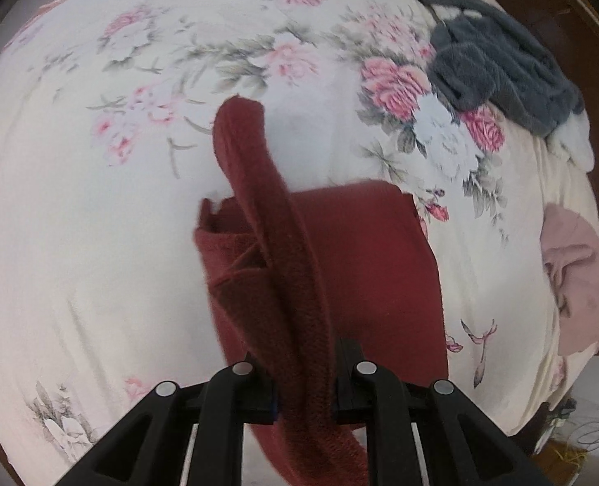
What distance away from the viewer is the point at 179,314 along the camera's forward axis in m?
0.270

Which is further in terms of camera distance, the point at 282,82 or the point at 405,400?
the point at 282,82

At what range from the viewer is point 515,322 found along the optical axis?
34.1cm

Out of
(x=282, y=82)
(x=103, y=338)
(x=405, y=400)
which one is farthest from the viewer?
(x=282, y=82)

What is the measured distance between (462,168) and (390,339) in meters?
0.298

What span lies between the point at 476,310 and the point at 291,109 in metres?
0.417

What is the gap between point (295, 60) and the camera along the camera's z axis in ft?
1.089

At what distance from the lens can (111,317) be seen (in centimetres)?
25.0

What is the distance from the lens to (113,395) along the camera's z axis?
226 mm

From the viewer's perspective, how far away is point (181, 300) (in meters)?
0.273

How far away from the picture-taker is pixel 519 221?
360 mm

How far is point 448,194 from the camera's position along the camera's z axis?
1.099ft

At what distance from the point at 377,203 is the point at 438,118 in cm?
21.7

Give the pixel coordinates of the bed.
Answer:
[76,230]

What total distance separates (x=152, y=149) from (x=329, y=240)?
10.64 inches

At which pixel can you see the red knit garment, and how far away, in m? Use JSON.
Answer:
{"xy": [369, 263], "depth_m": 0.300}

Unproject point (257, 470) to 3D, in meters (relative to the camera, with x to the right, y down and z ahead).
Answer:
(-0.062, 0.321, 0.247)

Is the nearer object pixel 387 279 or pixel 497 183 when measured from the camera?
pixel 387 279

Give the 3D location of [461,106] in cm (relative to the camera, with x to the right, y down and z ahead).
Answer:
(29.9, -26.0, 35.1)
